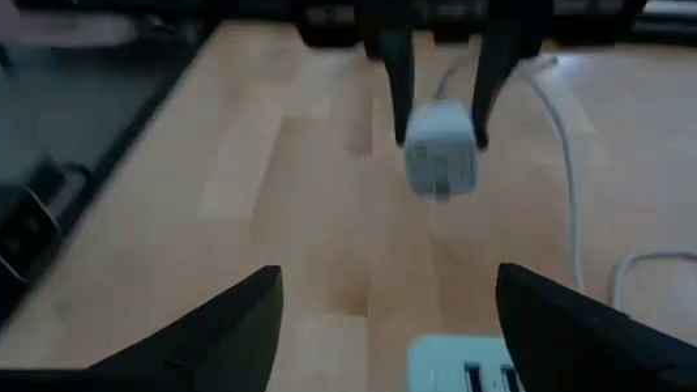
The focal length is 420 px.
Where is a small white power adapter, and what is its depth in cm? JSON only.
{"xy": [440, 141], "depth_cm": 19.1}
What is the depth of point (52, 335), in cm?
23.0
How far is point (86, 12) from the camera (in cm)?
55.7
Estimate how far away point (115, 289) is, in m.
0.254
